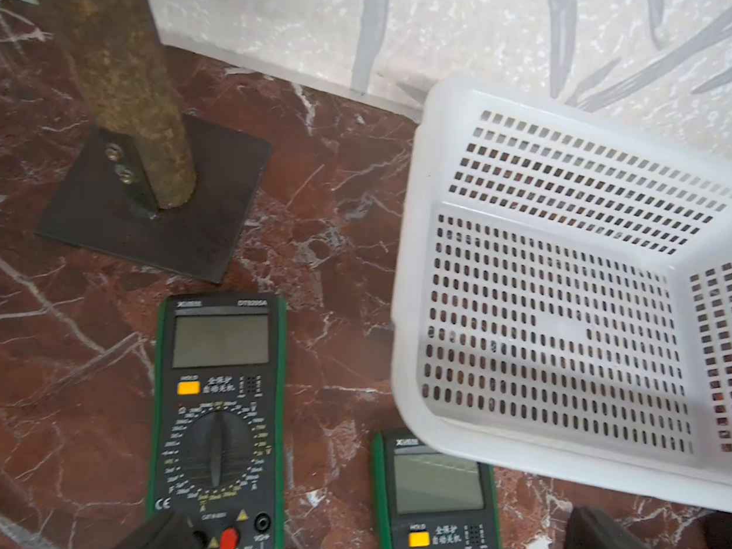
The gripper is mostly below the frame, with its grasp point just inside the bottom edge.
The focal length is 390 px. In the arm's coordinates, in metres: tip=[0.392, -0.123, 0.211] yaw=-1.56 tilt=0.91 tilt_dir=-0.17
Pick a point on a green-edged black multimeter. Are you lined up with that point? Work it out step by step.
Green-edged black multimeter: pixel (221, 335)
Going straight down, the gripper lands at: (310, 506)
Offset right in the picture: about -0.071 m
Offset up in the picture: about 0.104 m
Picture right, in the arm's axes = (cos(yaw), sin(yaw)) = (cos(-1.56), sin(-1.56)) = (0.011, -1.000)
Picture up, in the arm's axes = (-sin(yaw), cos(yaw)) = (1.000, 0.011)
Move = offset right * picture right + offset up * picture up = -0.071 * (0.011, -1.000) + 0.104 * (1.000, 0.011) = (0.103, 0.072) m
Goal = tip + move = (0.392, -0.123) + (0.103, 0.072) = (0.495, -0.051) m
Length of the move = sqrt(0.103^2 + 0.072^2) = 0.126 m
Lined up (within 0.02 m)? 0.126 >= 0.02, so no
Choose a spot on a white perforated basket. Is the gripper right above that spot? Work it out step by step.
White perforated basket: pixel (626, 338)
Going straight down, the gripper lands at: (310, 506)
Offset right in the picture: about 0.287 m
Offset up in the picture: about 0.133 m
Picture right, in the arm's axes = (cos(yaw), sin(yaw)) = (cos(-1.56), sin(-1.56)) = (0.011, -1.000)
Picture up, in the arm's axes = (-sin(yaw), cos(yaw)) = (1.000, 0.011)
Move = offset right * picture right + offset up * picture up = 0.287 * (0.011, -1.000) + 0.133 * (1.000, 0.011) = (0.136, -0.286) m
Goal = tip + move = (0.392, -0.123) + (0.136, -0.286) = (0.528, -0.409) m
Length of the move = sqrt(0.136^2 + (-0.286)^2) = 0.317 m
Lined up (within 0.02 m)? 0.317 >= 0.02, so no
